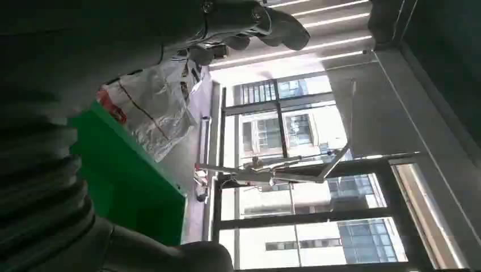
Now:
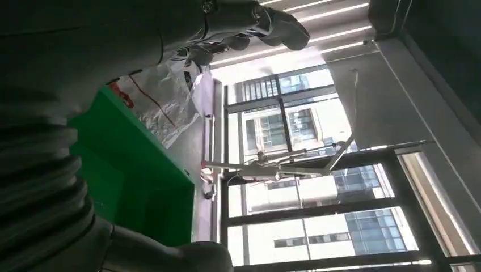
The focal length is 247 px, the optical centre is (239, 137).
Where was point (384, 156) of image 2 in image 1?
[378, 166]
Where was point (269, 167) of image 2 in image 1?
[264, 172]
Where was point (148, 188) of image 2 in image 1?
[138, 200]
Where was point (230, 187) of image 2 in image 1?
[224, 190]
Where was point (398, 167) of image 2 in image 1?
[391, 177]
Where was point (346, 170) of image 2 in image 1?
[340, 178]
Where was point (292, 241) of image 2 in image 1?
[283, 245]
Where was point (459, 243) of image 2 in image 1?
[448, 255]
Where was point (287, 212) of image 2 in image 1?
[280, 218]
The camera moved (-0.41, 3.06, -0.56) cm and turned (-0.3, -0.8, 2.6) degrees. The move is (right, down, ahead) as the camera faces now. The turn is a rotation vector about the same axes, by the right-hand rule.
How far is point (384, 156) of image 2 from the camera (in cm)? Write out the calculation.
Same point in image 1: (378, 166)
Lens distortion: small
With the camera's turn undone = (378, 166) rotated by (0.3, 0.8, -2.6) degrees = (384, 158)
Disparity in y = 158 - 156 = 2 px, too small to triangulate
Depth ~ 330.9 cm
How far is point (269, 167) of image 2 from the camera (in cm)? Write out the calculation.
Same point in image 1: (264, 172)
Lens distortion: small
With the camera's turn undone = (264, 172) rotated by (0.3, 0.8, -2.6) degrees = (269, 169)
Disparity in y = 169 - 167 = 2 px, too small to triangulate
Depth ~ 271.3 cm
